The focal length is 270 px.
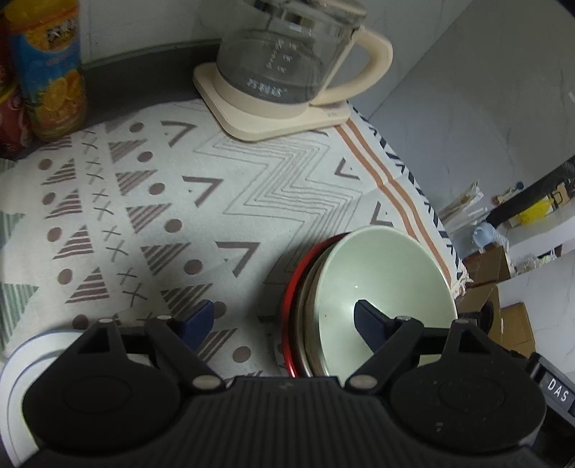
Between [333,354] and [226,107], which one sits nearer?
[333,354]

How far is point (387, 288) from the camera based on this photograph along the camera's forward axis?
0.221 meters

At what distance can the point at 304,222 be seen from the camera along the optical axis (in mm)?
299

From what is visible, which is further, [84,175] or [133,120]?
[133,120]

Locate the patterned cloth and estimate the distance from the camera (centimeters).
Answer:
(216,187), 27.7 centimeters

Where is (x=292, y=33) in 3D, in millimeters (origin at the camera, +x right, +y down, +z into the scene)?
(8, -205, 207)

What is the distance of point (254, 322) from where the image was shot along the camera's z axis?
9.28 inches

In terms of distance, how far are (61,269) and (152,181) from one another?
0.130 metres

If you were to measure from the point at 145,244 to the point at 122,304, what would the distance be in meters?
0.060

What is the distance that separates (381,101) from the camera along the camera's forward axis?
905 mm

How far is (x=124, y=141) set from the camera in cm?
25.1

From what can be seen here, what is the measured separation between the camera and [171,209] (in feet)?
0.813

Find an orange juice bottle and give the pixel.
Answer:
[47,79]

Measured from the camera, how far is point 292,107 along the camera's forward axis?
0.305 m

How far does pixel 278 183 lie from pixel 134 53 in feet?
0.926

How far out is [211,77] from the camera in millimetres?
310

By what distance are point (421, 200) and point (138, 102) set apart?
0.450 metres

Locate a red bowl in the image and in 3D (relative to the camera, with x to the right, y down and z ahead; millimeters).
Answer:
[291, 288], at (5, 33, 179)

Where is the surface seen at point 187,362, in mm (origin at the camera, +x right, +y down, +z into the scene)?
(-29, 36, 69)

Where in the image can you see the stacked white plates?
[22,364]

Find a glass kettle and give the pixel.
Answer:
(288, 68)
